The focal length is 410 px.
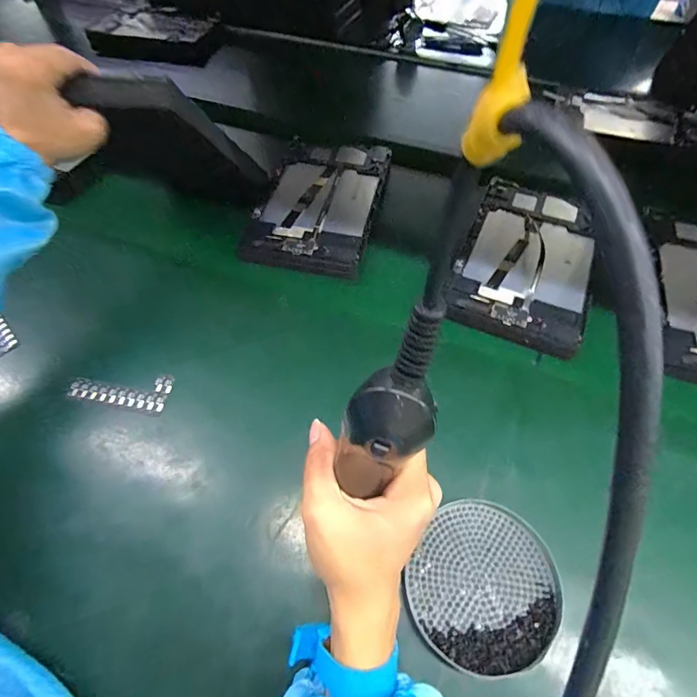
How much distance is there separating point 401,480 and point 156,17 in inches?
40.46

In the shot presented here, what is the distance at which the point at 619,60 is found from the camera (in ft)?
3.104

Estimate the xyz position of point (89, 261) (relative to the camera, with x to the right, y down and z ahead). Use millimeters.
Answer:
(-290, -97, 455)

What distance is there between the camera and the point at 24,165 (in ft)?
1.064

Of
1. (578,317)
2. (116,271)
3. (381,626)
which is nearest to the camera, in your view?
(381,626)

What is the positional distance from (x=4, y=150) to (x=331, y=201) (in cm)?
31.8

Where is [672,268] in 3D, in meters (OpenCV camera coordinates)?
(0.360, -0.089, 0.452)

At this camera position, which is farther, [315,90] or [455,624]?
[315,90]

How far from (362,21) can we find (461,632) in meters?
1.069

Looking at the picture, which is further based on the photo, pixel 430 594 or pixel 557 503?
pixel 557 503

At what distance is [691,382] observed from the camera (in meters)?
0.398

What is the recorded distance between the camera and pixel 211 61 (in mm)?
838

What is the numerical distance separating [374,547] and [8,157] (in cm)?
39.2

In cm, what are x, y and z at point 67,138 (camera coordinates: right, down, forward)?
(-22.6, -16.8, 32.7)

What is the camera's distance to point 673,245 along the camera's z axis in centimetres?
47.0

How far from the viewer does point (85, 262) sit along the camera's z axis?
1.489ft

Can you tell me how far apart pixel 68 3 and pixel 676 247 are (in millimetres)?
1290

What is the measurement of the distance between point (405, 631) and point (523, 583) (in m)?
0.097

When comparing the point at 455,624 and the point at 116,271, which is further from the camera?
the point at 116,271

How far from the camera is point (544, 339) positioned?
0.416 meters

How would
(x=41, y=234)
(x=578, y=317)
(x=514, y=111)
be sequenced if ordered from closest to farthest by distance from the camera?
(x=514, y=111)
(x=41, y=234)
(x=578, y=317)

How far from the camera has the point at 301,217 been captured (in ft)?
1.638

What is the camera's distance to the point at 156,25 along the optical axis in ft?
2.659
